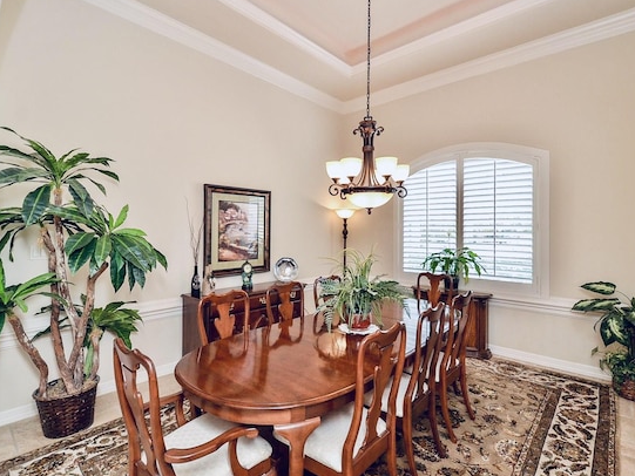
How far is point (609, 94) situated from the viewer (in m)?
3.45

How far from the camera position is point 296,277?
15.9 ft

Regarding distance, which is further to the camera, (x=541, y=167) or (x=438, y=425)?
(x=541, y=167)

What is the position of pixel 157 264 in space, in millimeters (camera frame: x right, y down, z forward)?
(-1589, 264, 3642)

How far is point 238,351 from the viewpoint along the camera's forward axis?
2225mm

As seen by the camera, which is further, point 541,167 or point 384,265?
point 384,265

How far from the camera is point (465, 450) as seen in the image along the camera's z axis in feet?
7.79

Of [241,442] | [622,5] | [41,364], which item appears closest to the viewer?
[241,442]

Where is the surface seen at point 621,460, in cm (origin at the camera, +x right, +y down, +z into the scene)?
(196, 144, 227)

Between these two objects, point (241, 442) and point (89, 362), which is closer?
point (241, 442)

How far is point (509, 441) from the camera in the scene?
8.11 ft

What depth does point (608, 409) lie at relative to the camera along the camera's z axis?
2.89 meters

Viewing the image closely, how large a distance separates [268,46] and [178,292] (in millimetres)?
2842

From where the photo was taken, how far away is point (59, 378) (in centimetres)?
294

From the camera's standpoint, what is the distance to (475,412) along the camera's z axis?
2.88 metres

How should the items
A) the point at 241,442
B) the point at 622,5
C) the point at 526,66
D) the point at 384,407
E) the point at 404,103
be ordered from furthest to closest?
the point at 404,103 → the point at 526,66 → the point at 622,5 → the point at 384,407 → the point at 241,442

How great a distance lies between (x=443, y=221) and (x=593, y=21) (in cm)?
245

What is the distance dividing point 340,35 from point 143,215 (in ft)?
9.57

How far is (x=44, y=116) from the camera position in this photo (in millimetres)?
2926

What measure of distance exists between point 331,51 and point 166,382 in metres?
4.15

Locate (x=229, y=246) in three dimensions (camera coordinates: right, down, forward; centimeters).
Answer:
(-100, 10, 414)

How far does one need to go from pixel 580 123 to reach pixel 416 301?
8.16 feet

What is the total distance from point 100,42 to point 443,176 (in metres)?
3.87
